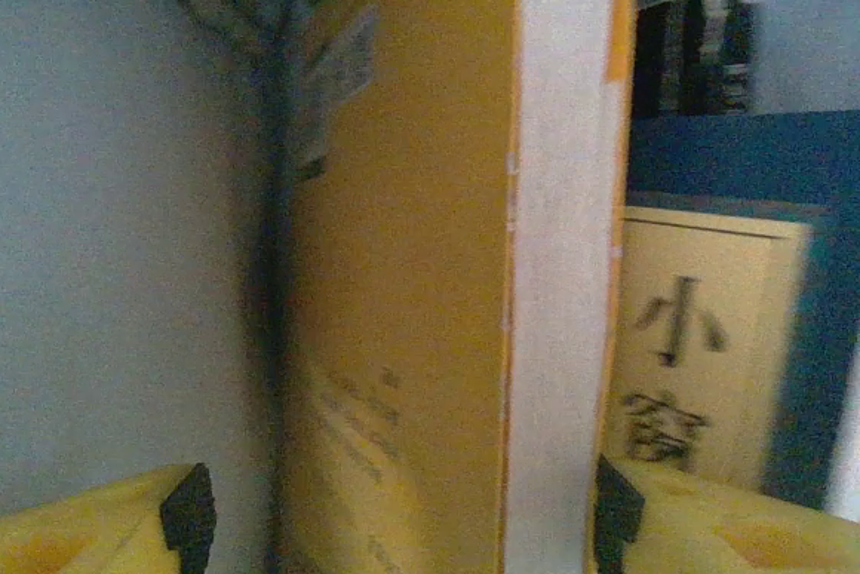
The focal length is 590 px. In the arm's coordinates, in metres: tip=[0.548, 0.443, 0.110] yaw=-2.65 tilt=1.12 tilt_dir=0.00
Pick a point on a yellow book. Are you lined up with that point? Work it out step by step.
Yellow book: at (401, 285)
Where the gripper would land, going straight down: (424, 486)
Gap right in the image ≈ -0.007 m
Gap up in the image ≈ 0.033 m
Image right, in the arm's axes = (cos(yaw), sin(yaw)) = (cos(-2.65), sin(-2.65)) = (-0.882, -0.472)
Image up, in the arm's axes = (-sin(yaw), cos(yaw)) = (0.472, -0.882)
Move = gap right · image right + gap up · image up = -0.007 · (-0.882, -0.472) + 0.033 · (0.472, -0.882) = (0.022, -0.026) m
New position = tip + move = (0.548, 0.443) + (0.022, -0.026) = (0.570, 0.417) m
Distance to move = √(0.022² + (-0.026)²) = 0.034 m
Lined up (within 0.02 m)? 0.034 ≥ 0.02, so no
